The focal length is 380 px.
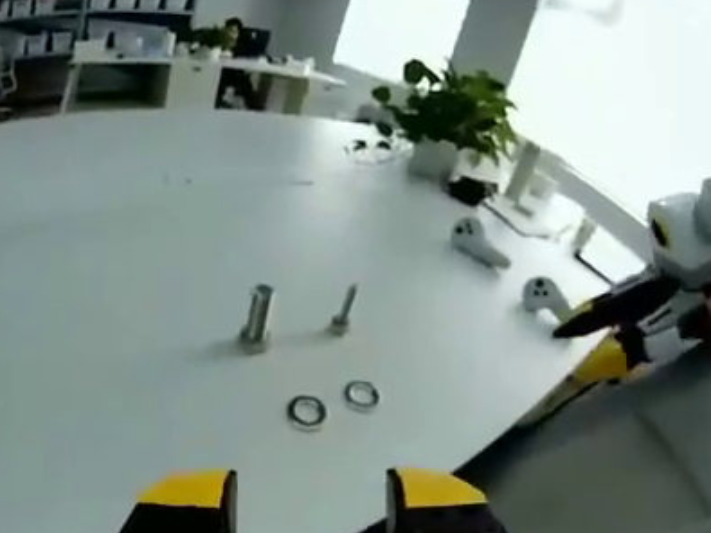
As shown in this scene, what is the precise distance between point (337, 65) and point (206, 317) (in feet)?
14.188

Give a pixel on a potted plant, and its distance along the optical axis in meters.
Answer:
[447, 116], 0.961 meters

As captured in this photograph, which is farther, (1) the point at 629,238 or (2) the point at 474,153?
(1) the point at 629,238

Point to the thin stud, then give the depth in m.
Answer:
[342, 316], 0.406 m

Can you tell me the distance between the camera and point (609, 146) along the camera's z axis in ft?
6.902

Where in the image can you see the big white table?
(65, 224)

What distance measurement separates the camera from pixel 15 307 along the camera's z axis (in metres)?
0.277

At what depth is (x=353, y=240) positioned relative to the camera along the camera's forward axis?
23.69 inches

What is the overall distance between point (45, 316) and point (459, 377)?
455mm

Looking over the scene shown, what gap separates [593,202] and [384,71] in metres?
2.448

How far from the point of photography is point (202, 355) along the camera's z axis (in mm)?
325

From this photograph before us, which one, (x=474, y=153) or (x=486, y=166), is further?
(x=486, y=166)

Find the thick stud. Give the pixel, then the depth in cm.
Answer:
(258, 314), 33.0 cm

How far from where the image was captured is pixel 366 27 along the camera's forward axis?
3.604 metres

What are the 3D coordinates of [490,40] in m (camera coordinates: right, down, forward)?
(1.119, -1.800, 2.526)

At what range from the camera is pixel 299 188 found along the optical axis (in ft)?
2.361

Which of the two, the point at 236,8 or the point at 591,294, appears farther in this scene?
the point at 236,8

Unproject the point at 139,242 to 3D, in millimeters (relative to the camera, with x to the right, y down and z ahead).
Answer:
(-274, -36, 434)

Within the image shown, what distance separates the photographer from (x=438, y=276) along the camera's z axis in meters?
0.597

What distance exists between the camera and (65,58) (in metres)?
3.140

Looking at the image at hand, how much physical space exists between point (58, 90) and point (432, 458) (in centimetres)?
528.6
